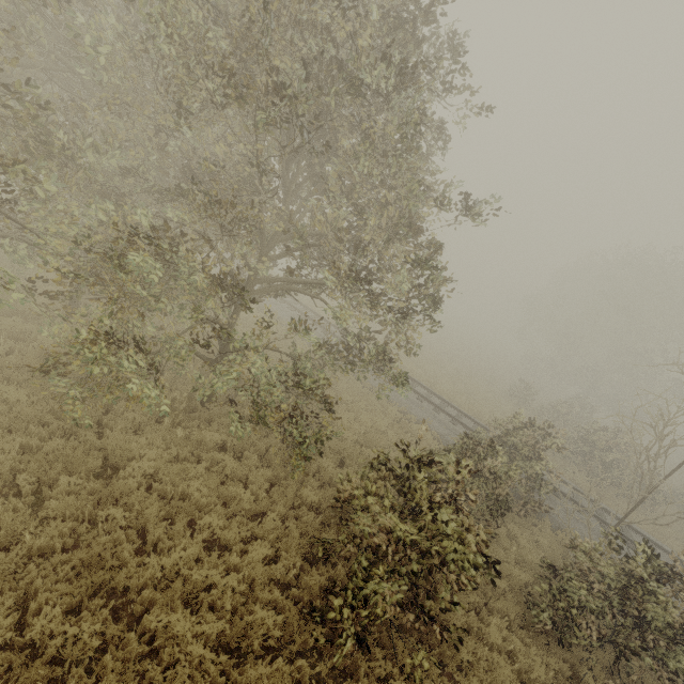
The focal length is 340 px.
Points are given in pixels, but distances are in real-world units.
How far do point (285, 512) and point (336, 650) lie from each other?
2.99 m

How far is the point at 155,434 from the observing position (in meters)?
8.47

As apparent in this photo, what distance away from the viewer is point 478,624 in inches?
317

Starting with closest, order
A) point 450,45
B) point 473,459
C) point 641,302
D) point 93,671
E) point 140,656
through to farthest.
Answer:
1. point 93,671
2. point 140,656
3. point 450,45
4. point 473,459
5. point 641,302

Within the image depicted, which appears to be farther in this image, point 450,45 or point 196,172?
point 196,172

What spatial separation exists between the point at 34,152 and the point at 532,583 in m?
16.0

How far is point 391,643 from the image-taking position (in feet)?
21.5

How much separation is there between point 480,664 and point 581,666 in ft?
9.84

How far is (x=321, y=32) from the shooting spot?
5402 millimetres

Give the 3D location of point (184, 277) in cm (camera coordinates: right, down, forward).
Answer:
(-329, -135, 714)

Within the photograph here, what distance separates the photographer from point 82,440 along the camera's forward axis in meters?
7.68

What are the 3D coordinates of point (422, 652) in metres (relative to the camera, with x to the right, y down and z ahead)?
(1.53, 5.88, 6.48)

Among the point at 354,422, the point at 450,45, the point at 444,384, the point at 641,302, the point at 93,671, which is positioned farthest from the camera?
the point at 641,302

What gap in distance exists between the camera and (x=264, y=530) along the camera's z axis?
758cm

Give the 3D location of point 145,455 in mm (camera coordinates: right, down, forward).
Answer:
(-4473, 2596, 7801)

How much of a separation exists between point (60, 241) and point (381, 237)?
6.24m

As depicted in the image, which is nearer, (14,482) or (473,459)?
(14,482)

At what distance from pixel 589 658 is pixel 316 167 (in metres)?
13.2

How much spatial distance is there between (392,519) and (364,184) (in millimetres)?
6832

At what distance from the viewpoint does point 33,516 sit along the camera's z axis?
5.61 m

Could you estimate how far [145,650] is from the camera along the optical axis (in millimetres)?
5148
